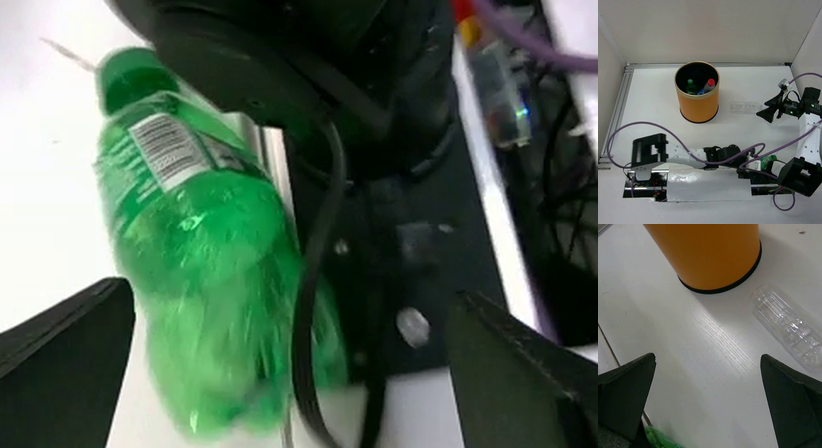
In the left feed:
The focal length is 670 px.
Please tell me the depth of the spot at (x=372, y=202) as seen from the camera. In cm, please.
24.9 centimeters

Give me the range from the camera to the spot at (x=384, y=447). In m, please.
0.223 meters

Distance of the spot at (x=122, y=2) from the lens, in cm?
16.4 centimeters

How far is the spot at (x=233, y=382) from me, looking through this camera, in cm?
18.8 centimeters

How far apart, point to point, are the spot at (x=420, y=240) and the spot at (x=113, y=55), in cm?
14.4 centimeters

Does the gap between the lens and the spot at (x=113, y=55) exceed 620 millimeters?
nope

